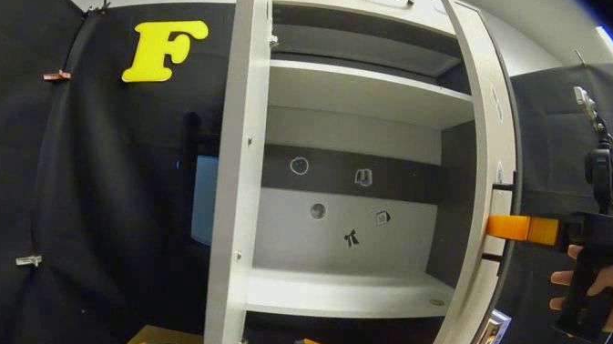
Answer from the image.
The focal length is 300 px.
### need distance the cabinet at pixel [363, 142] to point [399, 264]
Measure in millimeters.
I'd say 380 mm.

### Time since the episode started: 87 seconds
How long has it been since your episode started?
87 seconds

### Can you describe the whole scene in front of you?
A pale, open cabinet with shelves stands in the middle, with a few small stickers or drawings on its back panel. Black fabric hangs on both sides, with a large yellow letter F on the left. On the right, a hand is near some dark equipment and an orange piece touches the edge of the cabinet.

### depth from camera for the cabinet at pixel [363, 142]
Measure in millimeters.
That's 762 mm.

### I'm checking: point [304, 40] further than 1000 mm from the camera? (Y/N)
N.

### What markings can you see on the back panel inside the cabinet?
There are several small sticker-like pictures or drawings scattered on it.

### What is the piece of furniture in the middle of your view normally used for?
It is normally used for storing things on its shelves.

